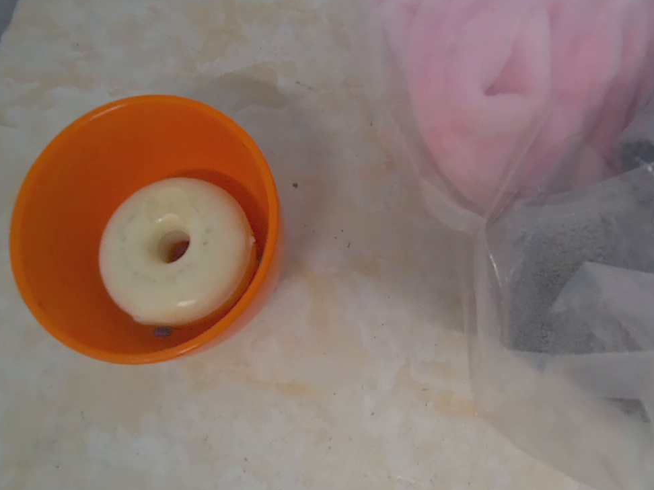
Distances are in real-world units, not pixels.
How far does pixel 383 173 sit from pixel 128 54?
16.6 centimetres

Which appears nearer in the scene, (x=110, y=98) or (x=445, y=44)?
(x=445, y=44)

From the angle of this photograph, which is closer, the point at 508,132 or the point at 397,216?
the point at 508,132

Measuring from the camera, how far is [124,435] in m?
0.250

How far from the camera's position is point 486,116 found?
0.186m

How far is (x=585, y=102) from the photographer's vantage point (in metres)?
0.187

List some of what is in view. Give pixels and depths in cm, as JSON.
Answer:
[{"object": "orange cup", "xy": [73, 275], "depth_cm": 23.7}]

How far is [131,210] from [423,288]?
0.143 metres

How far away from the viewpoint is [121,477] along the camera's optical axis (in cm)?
24.4

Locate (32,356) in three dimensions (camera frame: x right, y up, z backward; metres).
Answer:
(-0.148, -0.057, -0.273)

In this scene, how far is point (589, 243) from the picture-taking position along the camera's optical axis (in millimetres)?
158

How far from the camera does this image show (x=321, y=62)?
286 mm

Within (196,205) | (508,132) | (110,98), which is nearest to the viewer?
(508,132)

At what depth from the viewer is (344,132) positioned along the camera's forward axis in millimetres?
270

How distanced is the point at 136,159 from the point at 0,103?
0.116m

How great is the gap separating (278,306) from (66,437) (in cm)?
12.1

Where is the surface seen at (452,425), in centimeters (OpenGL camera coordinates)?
(6.3, -8.6, -21.4)

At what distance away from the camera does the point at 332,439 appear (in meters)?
0.225
